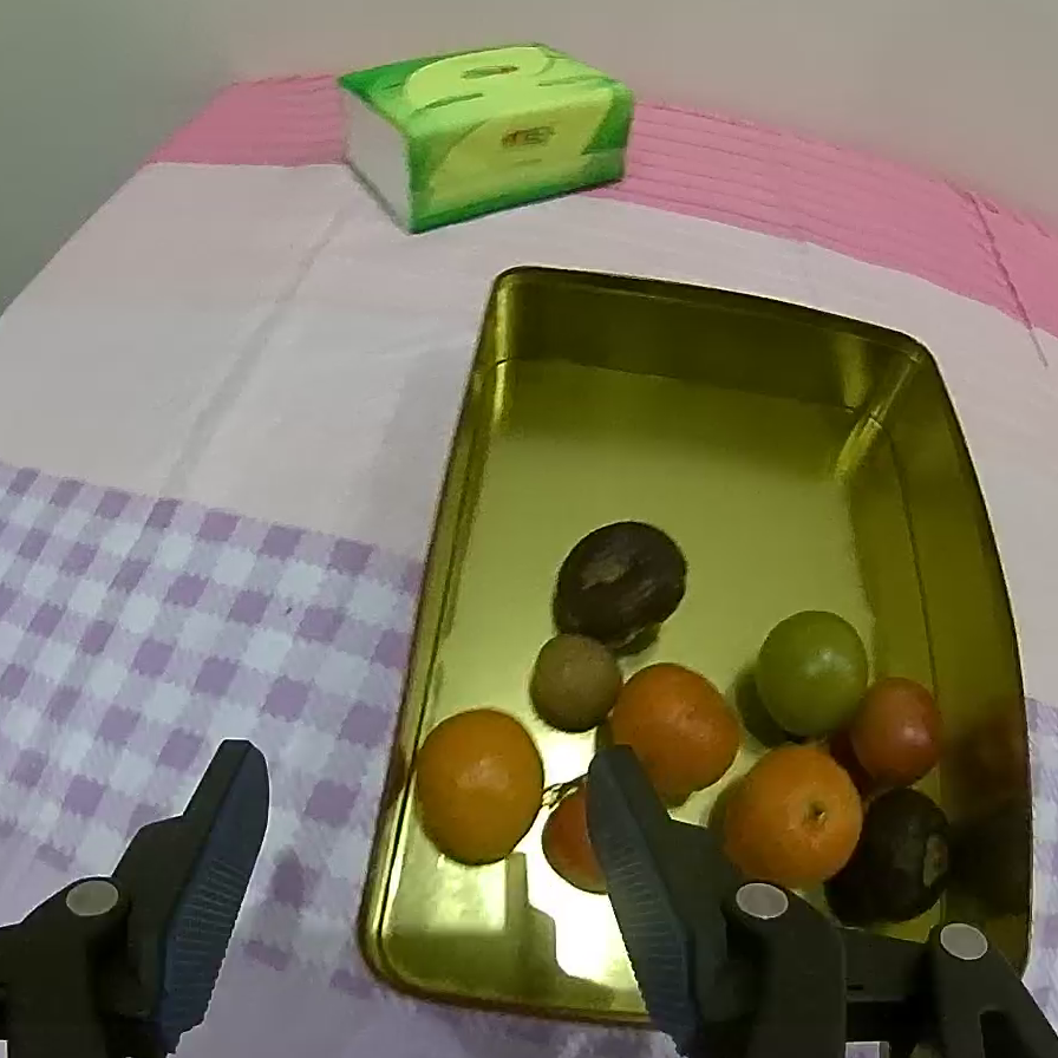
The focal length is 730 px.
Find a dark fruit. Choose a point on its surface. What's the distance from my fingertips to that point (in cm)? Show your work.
Where the fingertips would meet: at (420, 755), depth ~ 13.1 cm
Dark fruit: at (626, 574), depth ~ 20.6 cm
Forward = object depth - fingertip depth = 20.6 - 13.1 = 7.5 cm
Right of the fingertips ~ 5.9 cm
Down from the fingertips ~ -3.2 cm
Straight-line distance = sqrt(forward**2 + right**2 + down**2) = sqrt(7.5**2 + 5.9**2 + (-3.2)**2) = 10.1 cm
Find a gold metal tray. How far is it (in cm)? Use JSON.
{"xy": [796, 442], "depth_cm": 25.7}
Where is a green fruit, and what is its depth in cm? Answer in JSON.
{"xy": [809, 676], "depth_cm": 18.3}
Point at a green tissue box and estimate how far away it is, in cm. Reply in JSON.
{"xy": [455, 137], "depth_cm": 29.8}
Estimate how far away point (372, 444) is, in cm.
26.7
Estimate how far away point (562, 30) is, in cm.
38.8
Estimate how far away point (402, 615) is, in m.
0.230
